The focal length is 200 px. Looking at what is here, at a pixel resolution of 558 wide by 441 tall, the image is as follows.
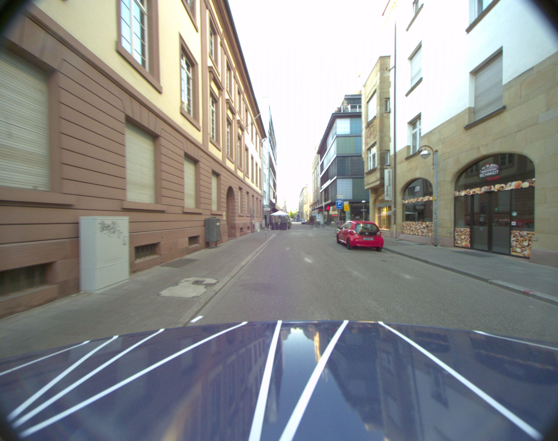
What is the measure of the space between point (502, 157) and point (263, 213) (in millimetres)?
24429

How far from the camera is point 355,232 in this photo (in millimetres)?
9451

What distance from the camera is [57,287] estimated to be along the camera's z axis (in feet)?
11.2

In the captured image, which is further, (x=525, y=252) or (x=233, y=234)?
(x=233, y=234)

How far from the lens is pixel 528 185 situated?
20.0 ft

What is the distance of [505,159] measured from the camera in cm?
736

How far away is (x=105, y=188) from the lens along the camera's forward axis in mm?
4367

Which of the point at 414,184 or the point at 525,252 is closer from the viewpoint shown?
the point at 525,252

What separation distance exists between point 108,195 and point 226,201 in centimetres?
1007

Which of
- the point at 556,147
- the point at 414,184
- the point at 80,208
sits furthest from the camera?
the point at 414,184

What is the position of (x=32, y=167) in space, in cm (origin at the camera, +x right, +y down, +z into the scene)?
(-419, -94, 332)

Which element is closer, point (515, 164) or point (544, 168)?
point (544, 168)

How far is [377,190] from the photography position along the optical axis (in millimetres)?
16125

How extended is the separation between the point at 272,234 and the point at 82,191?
1679cm

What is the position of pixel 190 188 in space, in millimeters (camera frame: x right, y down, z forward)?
(-3881, -1473, 8483)

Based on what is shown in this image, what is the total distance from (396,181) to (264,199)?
20364mm

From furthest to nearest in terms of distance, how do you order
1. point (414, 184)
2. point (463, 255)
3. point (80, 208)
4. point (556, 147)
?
point (414, 184), point (463, 255), point (556, 147), point (80, 208)

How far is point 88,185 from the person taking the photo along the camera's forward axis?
13.1 feet

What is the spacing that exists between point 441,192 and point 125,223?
12441mm

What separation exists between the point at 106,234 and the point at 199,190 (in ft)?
17.0

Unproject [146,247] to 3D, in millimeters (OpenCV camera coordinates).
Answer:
(-3762, 694, 5540)

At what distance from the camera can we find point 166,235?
21.2ft

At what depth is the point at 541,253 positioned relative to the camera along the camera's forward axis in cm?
563
